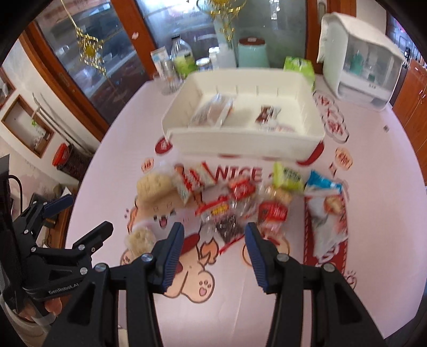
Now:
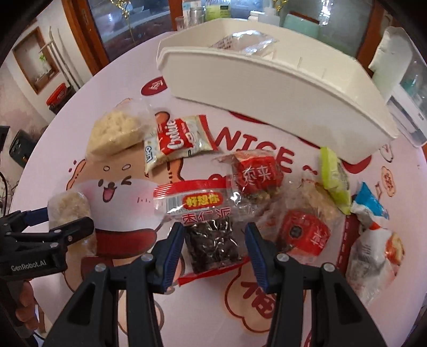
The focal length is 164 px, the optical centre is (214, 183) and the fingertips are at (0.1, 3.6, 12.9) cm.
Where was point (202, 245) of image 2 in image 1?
[224, 229]
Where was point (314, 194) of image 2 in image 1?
[273, 191]
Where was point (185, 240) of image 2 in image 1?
[214, 230]
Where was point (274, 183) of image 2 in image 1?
[249, 193]
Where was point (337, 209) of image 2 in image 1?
[291, 194]
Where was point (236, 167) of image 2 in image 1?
[230, 189]
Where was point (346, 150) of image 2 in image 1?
[296, 155]
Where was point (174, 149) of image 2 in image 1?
[196, 189]
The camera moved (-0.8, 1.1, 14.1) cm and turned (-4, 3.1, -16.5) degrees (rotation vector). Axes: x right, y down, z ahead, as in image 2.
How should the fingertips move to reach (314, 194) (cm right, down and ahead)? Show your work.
Same point in image 1: (273, 191)
Lens distortion: too large to triangulate
Depth ≈ 12.1 cm
Right of the camera ≈ 8.6 cm
Down from the camera ≈ 0.9 cm
From the fingertips = (right, down, depth) - fingertips = (8.6, 0.9, 12.1) - (0.1, 3.6, 12.9) = (8.5, -2.7, -0.8) cm
Between the fingers? no
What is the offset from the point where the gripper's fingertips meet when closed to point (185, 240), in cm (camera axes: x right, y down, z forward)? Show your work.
Same point in image 1: (214, 230)
Lens distortion: too large to triangulate
Depth ≈ 11.9 cm
Right of the camera ≈ -2.2 cm
Down from the camera ≈ 4.3 cm
From the fingertips = (right, down, depth) - fingertips = (-2.2, 4.3, 11.9) - (0.1, 3.6, 12.9) = (-2.3, 0.7, -1.0) cm
Between the fingers? maybe
